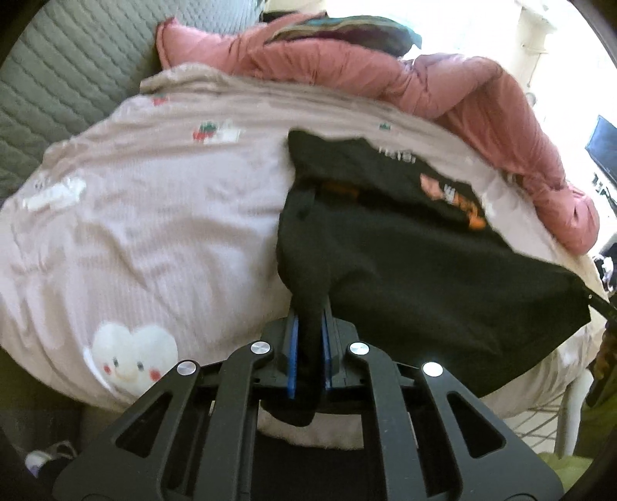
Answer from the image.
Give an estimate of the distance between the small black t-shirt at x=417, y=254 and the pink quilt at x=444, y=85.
Approx. 639 mm.
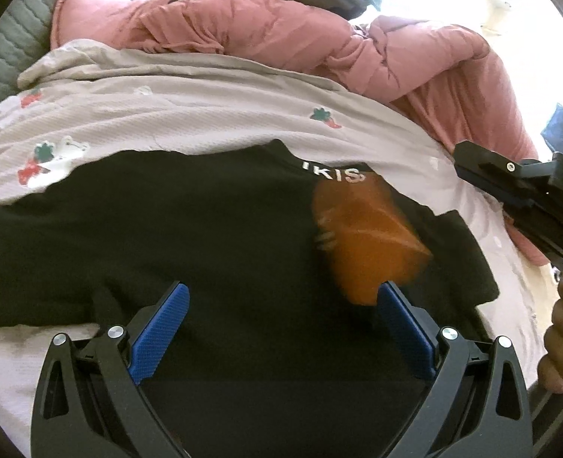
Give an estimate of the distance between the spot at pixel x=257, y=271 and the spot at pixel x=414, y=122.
Approx. 604 mm.
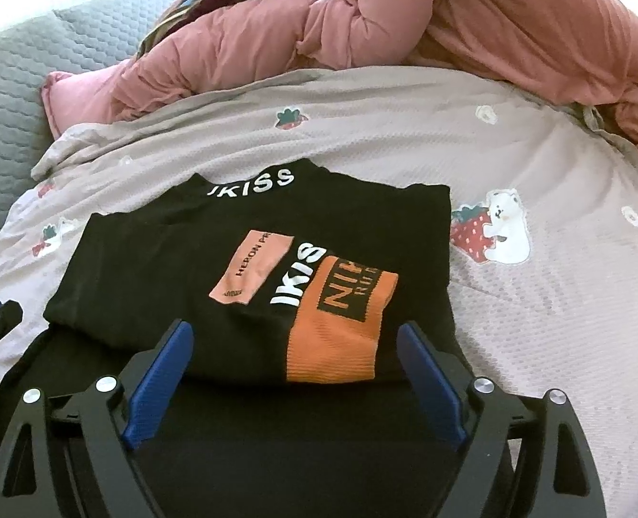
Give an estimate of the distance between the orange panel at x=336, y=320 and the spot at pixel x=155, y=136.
Approx. 478 mm.
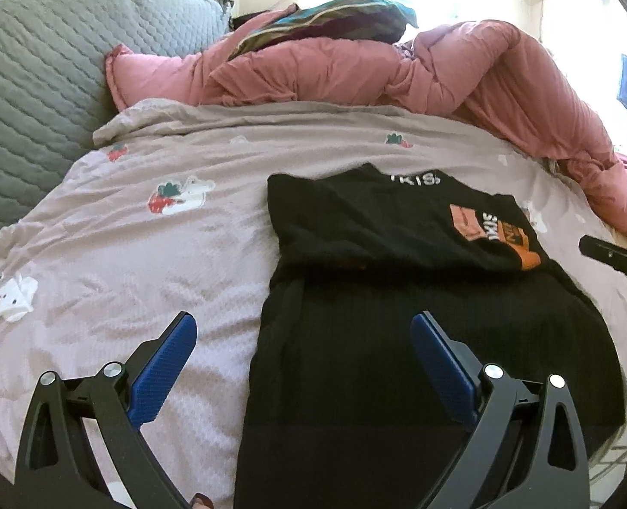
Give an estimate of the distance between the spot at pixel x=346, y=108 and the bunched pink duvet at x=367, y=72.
Approx. 106 mm.
